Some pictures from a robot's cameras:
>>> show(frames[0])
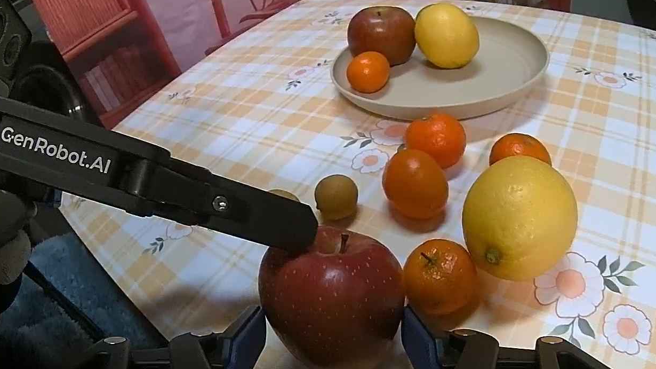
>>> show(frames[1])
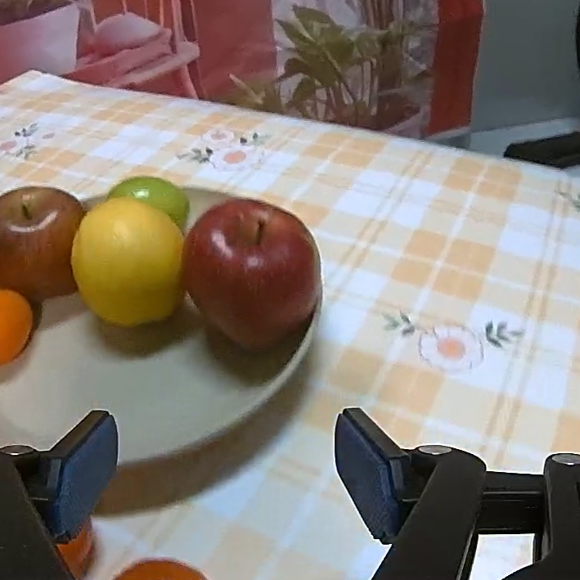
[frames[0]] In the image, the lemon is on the right.
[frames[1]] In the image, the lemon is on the left.
